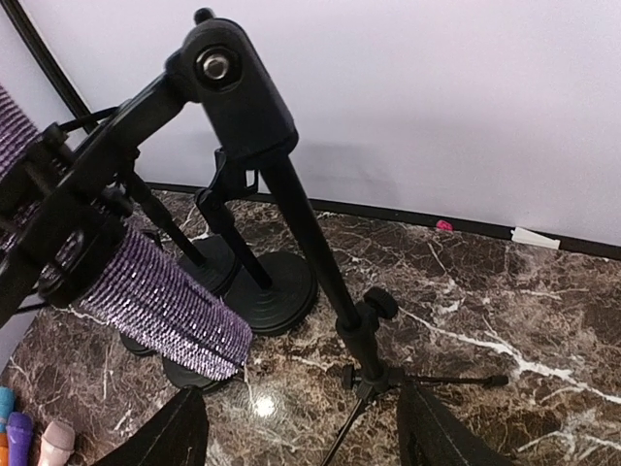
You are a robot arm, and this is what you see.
Input: Advance the TCP 200 mm along its approach direction: would it remain short of the microphone at (x=59, y=436)? Return a boolean.
Output: False
Input: I'm trying to aim at the microphone at (x=59, y=436) — tell me the sideways and up/down shift. (in millimetres) Tell me briefly.
Output: Roughly 324 mm left and 287 mm down.
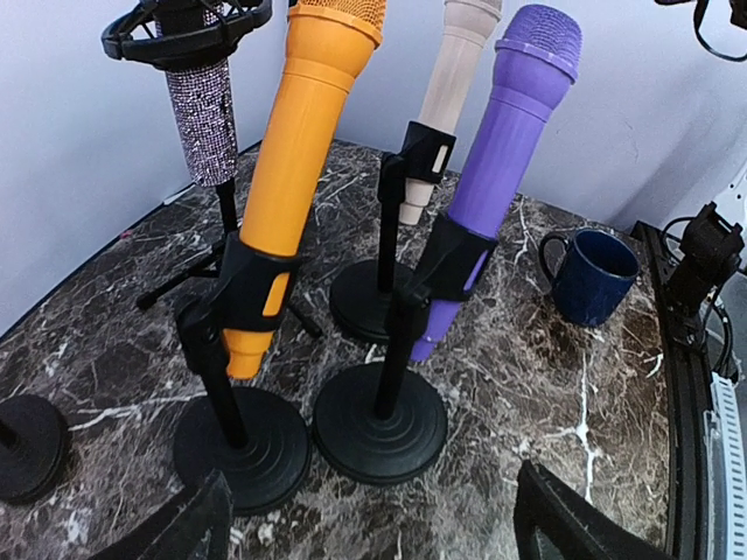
Input: Advance the TCP 54 mm along its approach direction: would it remain short of the orange microphone at (x=333, y=34)? Return a boolean.
Output: True
Input: I'm trying to aim at the orange microphone at (x=333, y=34) — tell me the sideways and up/down shift. (in millimetres) Tell me briefly.
Output: Roughly 17 mm left and 125 mm up.
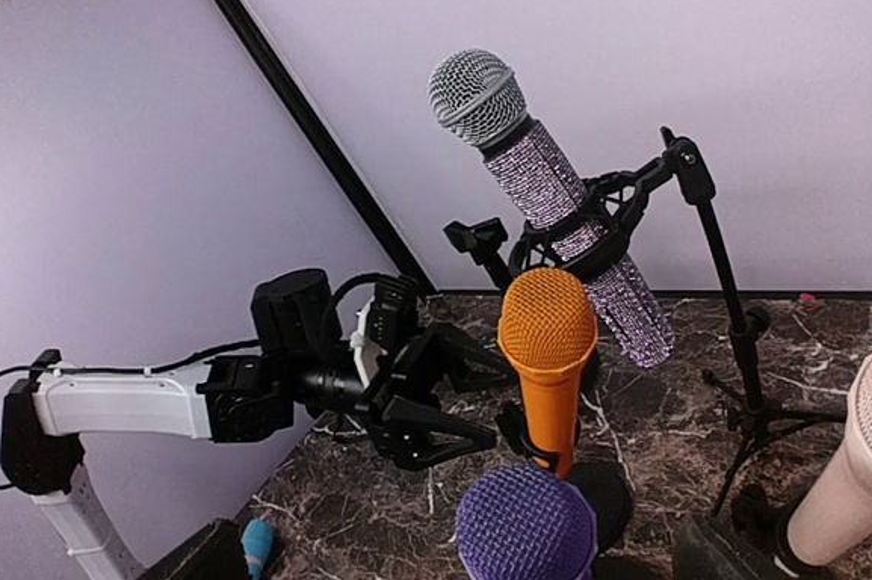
Input: Advance the TCP 200 mm along its approach direction: would it remain short of the glossy orange microphone at (x=546, y=328)? Return a boolean.
Output: False
Input: I'm trying to aim at the purple microphone at (x=472, y=88) — tell me the sideways and up/down shift. (in millimetres) Tell me briefly.
Output: Roughly 5 mm right and 73 mm up.
